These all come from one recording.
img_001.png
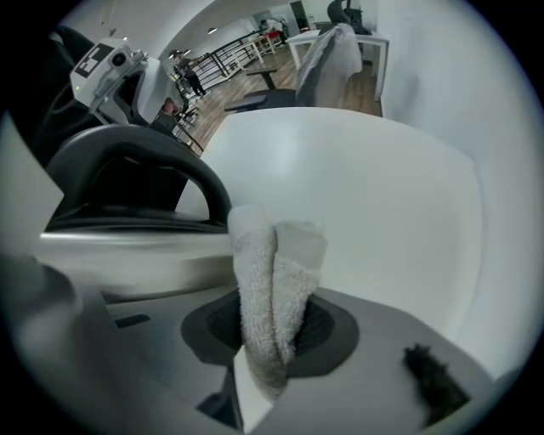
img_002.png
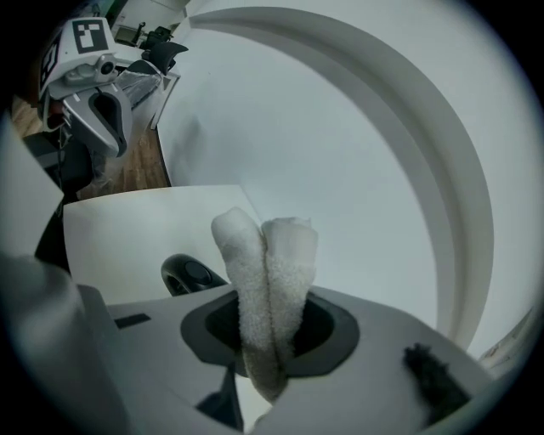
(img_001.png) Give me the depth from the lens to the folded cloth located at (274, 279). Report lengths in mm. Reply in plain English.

It's 71 millimeters away.

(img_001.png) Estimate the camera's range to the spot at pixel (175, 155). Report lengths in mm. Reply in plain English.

Around 79 millimeters.

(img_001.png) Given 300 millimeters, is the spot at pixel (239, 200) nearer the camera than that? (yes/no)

yes

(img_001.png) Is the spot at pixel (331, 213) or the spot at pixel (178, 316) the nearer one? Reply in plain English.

The spot at pixel (178, 316) is closer to the camera.

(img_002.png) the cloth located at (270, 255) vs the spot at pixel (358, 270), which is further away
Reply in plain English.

It's the spot at pixel (358, 270).

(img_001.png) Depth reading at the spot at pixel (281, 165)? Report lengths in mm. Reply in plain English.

202 millimeters or so.

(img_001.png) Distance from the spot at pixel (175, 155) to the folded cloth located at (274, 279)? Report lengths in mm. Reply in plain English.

approx 113 millimeters

